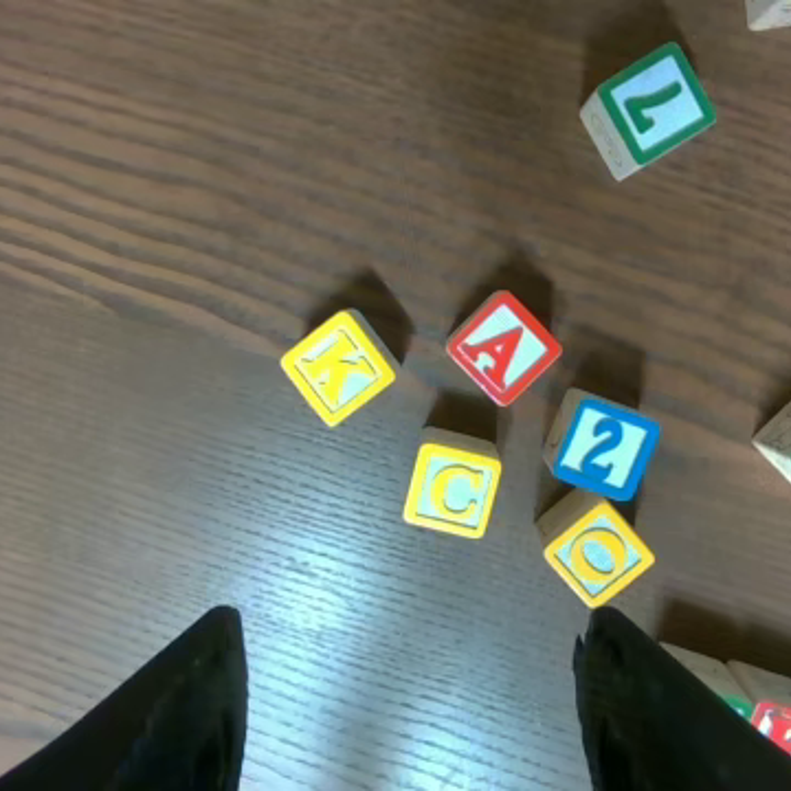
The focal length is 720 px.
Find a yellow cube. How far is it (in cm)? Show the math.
Location: (339, 363)
Edges: (302, 395), (377, 338)
Size in the image = sqrt((377 - 302)^2 + (395 - 338)^2) = 94 px
Physical size: about 3.3 cm
Depth = focal length * physical size / size in the image = 720 * 3.3 / 94 = 25.3 cm
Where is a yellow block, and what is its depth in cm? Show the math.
Location: (598, 552)
Edges: (557, 506), (623, 585)
Size in the image = sqrt((623 - 557)^2 + (585 - 506)^2) = 103 px
Physical size: about 3.6 cm
Depth = focal length * physical size / size in the image = 720 * 3.6 / 103 = 25.2 cm
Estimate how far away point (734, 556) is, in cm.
28.1
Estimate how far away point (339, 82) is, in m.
0.263
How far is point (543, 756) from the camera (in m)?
0.297
